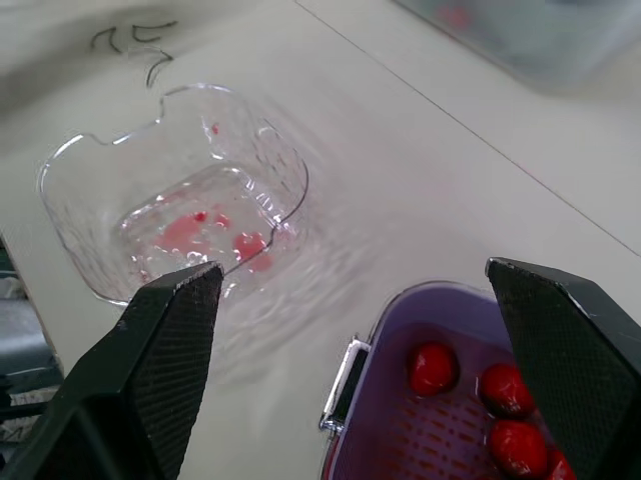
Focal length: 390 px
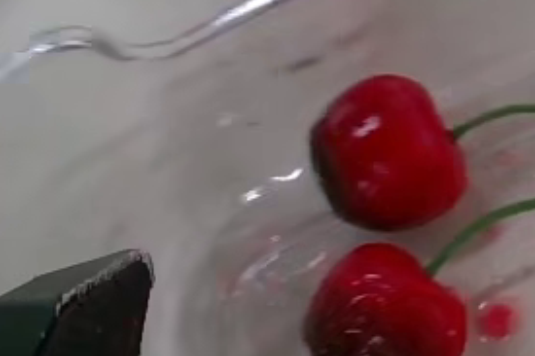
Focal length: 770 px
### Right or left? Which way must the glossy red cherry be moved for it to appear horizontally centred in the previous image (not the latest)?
left

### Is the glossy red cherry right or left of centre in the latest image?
right

